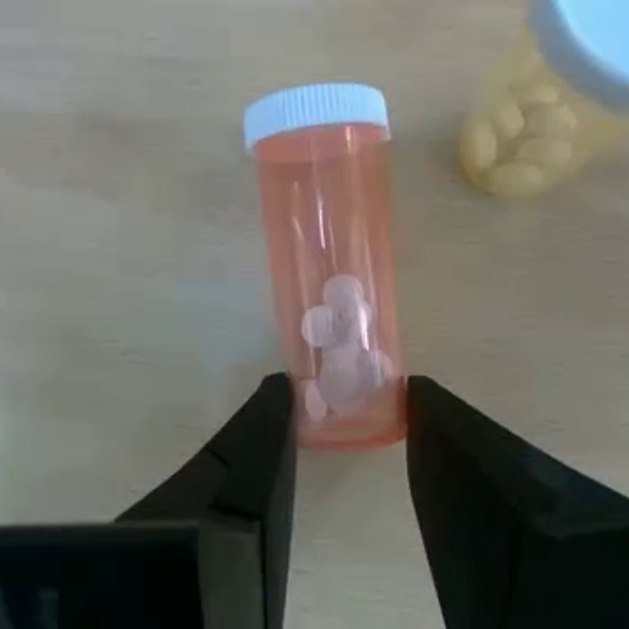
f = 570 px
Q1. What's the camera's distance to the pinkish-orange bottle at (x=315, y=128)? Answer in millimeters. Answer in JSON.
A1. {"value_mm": 98}

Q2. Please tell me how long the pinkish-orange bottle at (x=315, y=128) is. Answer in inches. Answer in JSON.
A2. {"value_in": 2.5}

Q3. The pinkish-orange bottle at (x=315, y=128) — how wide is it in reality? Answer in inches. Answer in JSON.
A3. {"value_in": 0.9}

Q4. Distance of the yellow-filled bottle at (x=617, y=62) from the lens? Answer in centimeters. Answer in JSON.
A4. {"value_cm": 5.9}

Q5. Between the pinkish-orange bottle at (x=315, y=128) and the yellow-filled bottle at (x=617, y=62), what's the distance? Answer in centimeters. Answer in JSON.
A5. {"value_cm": 5.1}

